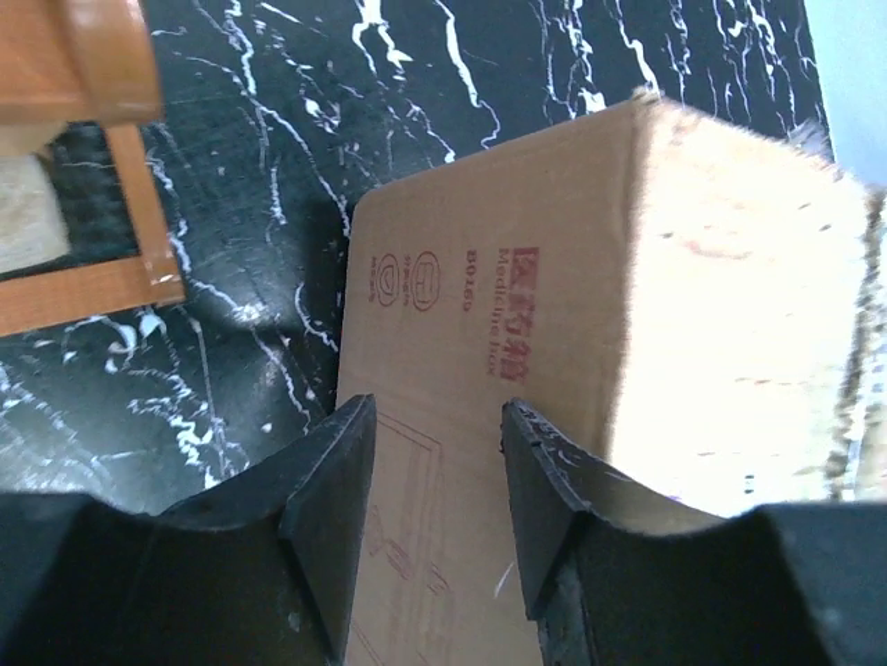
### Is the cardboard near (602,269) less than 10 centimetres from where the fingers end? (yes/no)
yes

